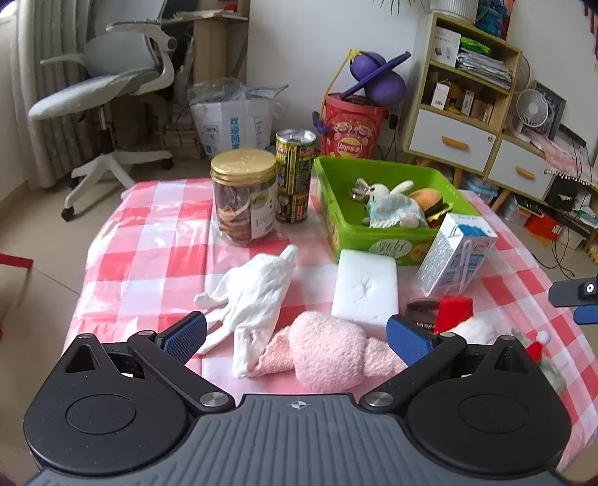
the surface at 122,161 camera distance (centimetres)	101.1
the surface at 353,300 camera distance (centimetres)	28.2
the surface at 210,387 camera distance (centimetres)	6.5
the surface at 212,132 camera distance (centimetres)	102.9
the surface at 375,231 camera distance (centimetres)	31.6
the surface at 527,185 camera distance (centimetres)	95.3
